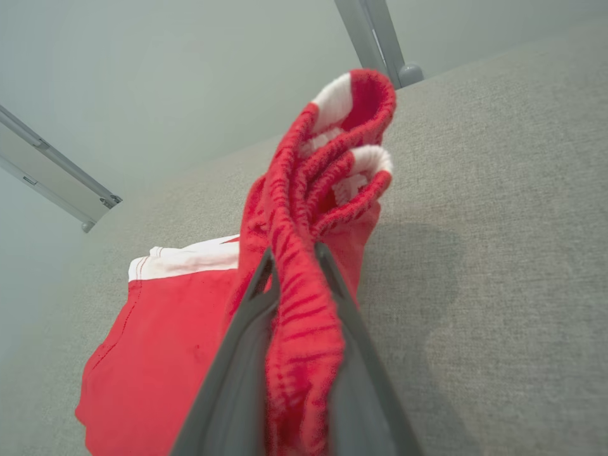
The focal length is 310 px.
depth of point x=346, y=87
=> In this image, the depth of point x=346, y=87 is roughly 118 millimeters.
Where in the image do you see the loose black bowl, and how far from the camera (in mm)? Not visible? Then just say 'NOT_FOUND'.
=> NOT_FOUND
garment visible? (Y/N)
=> Y
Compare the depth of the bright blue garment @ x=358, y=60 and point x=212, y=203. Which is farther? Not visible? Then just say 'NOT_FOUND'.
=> NOT_FOUND
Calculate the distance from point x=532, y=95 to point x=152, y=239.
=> The straight-line distance between point x=532, y=95 and point x=152, y=239 is 399 millimeters.
